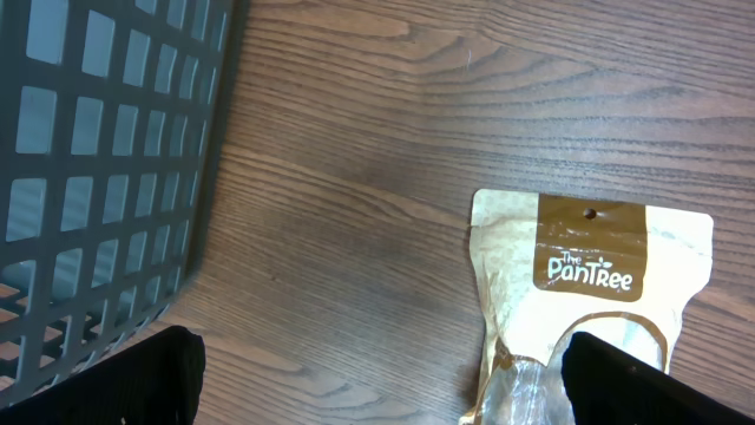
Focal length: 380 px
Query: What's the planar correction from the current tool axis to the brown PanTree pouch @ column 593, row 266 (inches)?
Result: right 5.5; down 2.7
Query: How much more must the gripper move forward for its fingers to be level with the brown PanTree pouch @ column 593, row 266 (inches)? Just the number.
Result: 5.4
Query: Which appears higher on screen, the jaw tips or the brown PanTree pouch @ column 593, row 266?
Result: the brown PanTree pouch @ column 593, row 266
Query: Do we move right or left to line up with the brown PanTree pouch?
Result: right
